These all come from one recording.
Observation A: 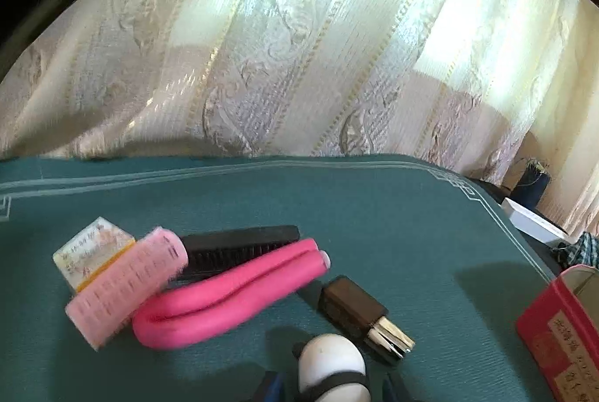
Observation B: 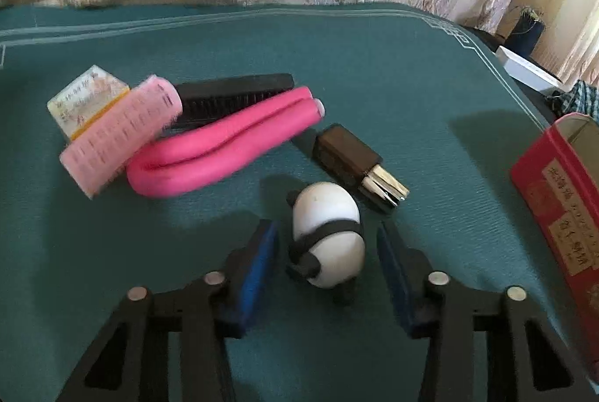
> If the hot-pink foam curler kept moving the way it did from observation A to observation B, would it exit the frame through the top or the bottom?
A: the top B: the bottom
A: the top
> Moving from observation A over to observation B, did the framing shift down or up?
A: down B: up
A: down
